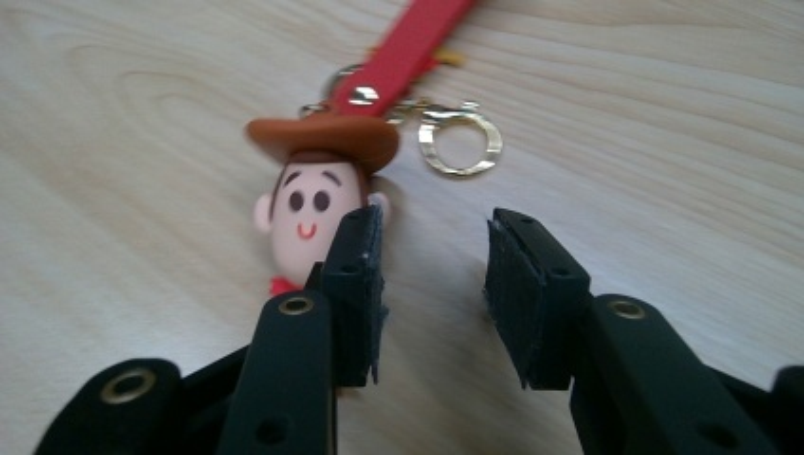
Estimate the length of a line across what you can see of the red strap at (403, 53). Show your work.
True size ≈ 1.6 cm
Edge pixels: (386, 38), (423, 71)
Size in pixels = √((423 - 386)² + (71 - 38)²) = 50 px
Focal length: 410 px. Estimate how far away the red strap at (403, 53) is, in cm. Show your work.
Distance from the camera = focal length × true size / size in pixels = 410 × 1.6 / 50 = 13.1 cm
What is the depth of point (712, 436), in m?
0.04
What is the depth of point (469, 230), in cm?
11.9
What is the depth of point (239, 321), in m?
0.11
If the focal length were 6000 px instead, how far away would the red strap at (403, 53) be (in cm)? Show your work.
Distance from the camera = focal length × true size / size in pixels = 6000 × 1.6 / 50 = 192.0 cm
